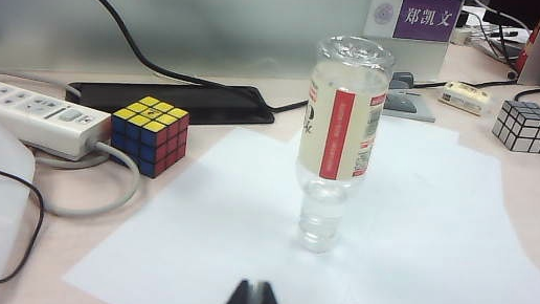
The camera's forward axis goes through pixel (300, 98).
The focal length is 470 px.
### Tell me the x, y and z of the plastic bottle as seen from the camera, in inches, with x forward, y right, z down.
(14.3, 1.5, -0.7)

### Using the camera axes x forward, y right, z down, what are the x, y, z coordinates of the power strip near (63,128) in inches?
(19.0, -9.5, 1.2)

